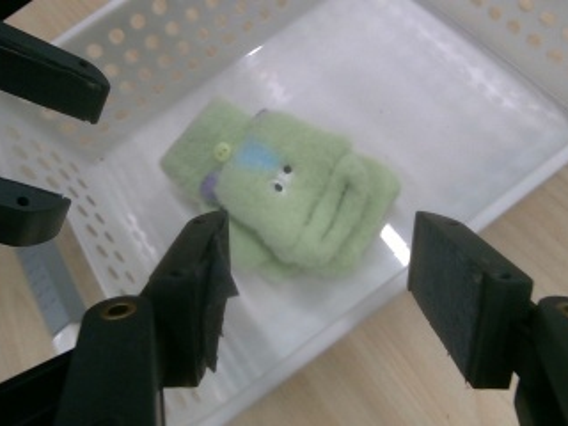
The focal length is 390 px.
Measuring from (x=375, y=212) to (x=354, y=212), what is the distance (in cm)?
1.4

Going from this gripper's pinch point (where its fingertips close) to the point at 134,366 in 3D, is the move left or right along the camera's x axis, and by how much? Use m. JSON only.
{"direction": "left", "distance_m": 0.031}

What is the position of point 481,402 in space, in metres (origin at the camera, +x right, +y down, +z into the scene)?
(0.099, 0.095, 0.192)

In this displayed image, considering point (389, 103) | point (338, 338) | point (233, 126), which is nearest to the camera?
point (338, 338)

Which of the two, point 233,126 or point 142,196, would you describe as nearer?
point 233,126

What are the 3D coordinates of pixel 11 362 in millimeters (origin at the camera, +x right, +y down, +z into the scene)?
(-173, 95, 243)

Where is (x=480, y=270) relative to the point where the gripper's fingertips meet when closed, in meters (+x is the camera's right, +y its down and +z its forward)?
(0.027, 0.004, -0.041)

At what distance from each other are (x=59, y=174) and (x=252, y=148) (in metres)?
0.125

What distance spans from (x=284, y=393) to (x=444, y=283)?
0.505 feet

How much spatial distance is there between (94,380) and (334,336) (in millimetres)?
96

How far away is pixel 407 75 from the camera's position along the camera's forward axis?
25.9cm

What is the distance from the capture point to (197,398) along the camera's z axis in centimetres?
21.3

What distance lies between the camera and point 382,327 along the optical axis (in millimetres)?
211

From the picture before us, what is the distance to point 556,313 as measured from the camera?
65mm

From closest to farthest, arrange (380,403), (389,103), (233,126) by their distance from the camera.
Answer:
(380,403)
(233,126)
(389,103)

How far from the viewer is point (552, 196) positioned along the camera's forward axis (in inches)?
8.50

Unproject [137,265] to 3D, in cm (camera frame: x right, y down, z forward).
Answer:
(-9.2, 3.3, 24.3)

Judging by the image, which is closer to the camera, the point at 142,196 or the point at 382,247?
the point at 382,247

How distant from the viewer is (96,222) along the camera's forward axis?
23.4 centimetres

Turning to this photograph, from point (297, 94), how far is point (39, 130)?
0.544 ft

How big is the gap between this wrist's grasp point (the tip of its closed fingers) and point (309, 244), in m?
0.078

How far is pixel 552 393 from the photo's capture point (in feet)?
0.200

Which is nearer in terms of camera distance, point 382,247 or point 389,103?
point 382,247

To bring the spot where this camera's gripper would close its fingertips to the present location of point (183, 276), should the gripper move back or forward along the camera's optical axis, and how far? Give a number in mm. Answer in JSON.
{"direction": "back", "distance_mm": 42}

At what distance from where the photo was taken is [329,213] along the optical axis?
19.5cm

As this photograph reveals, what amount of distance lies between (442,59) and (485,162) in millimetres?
79

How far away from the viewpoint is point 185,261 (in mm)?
76
